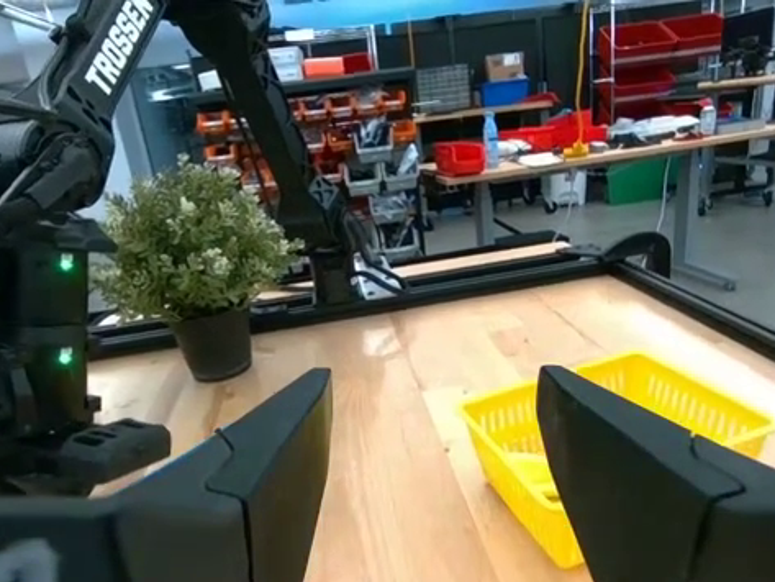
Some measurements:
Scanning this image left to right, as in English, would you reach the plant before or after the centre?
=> before
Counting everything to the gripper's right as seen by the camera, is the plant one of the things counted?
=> no
